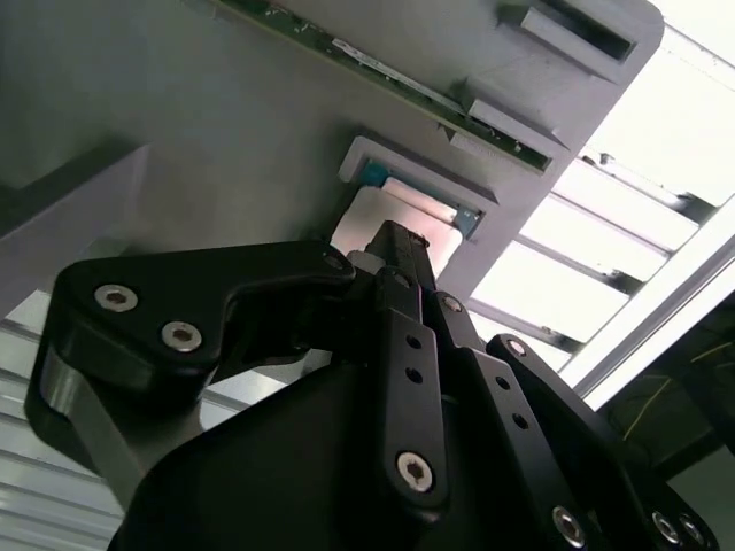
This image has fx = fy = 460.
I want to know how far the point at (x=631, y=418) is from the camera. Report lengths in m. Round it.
about 1.41 meters
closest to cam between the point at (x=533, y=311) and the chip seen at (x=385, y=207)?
the chip seen at (x=385, y=207)
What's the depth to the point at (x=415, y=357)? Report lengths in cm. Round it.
about 9 centimeters
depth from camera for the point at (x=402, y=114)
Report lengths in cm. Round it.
about 16 centimeters
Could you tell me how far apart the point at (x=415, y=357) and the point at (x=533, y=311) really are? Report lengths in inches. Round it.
about 5 inches
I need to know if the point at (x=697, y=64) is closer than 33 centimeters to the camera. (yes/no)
yes
